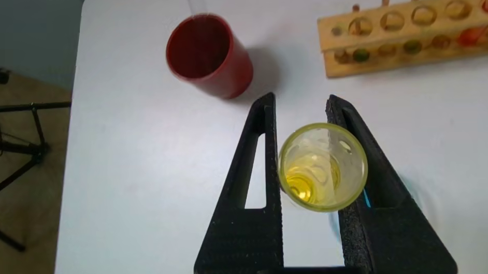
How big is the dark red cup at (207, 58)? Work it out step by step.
Actual size ≈ 10.9 cm
Edges: (182, 22), (234, 97)
Size in pixels = sqrt((234 - 182)^2 + (97 - 22)^2) = 91 px
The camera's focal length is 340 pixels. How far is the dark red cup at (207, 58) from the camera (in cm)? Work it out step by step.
Depth = focal length * actual size / size in pixels = 340 * 10.9 / 91 = 40.7 cm
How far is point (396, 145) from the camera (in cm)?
38.0
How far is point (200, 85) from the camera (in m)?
0.375
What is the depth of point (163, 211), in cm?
43.3
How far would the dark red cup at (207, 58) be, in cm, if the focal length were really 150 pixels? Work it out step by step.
Depth = focal length * actual size / size in pixels = 150 * 10.9 / 91 = 18.0 cm
